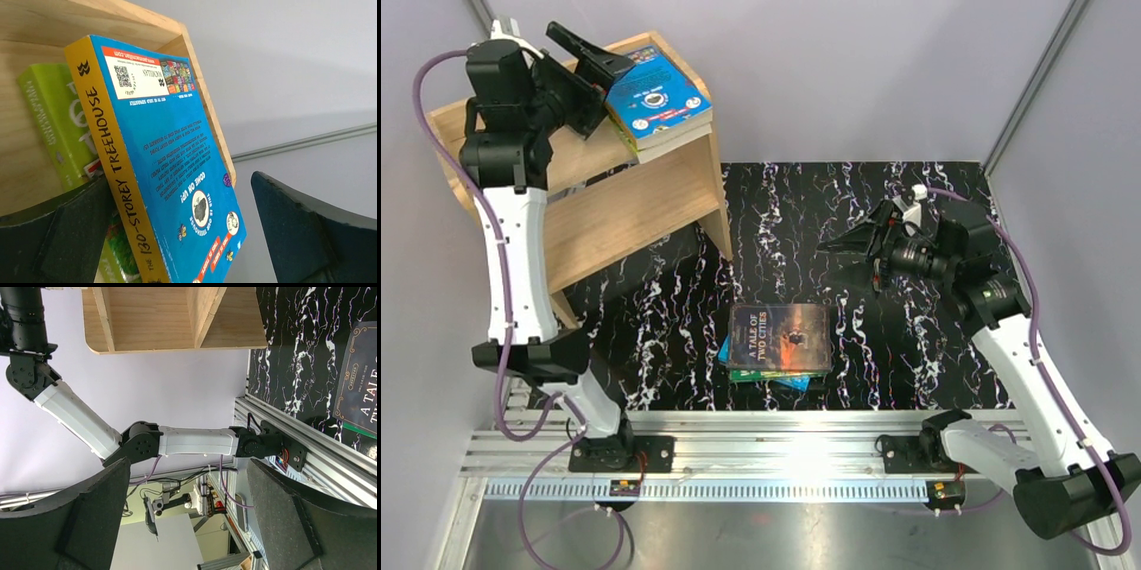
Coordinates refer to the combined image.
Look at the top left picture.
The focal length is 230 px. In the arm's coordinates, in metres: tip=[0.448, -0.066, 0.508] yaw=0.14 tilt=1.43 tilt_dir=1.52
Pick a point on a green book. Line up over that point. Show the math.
Green book: pixel (53, 124)
Where the gripper would land: (173, 176)
Gap right in the image ≈ -0.069 m
Gap up in the image ≈ 0.019 m
Image right, in the arm's axes = (cos(yaw), sin(yaw)) = (cos(0.14), sin(0.14)) = (0.990, 0.140)
Image up, in the arm's axes = (-sin(yaw), cos(yaw)) = (-0.140, 0.990)
Move = gap right · image right + gap up · image up = -0.069 · (0.990, 0.140) + 0.019 · (-0.140, 0.990) = (-0.071, 0.009) m
Target = tip + move = (0.448, -0.066) + (-0.071, 0.009) = (0.377, -0.057) m
Length of the move = √((-0.071)² + 0.009²) = 0.072 m
Lined up before moving (within 0.02 m)? 0.072 ≥ 0.02, so no
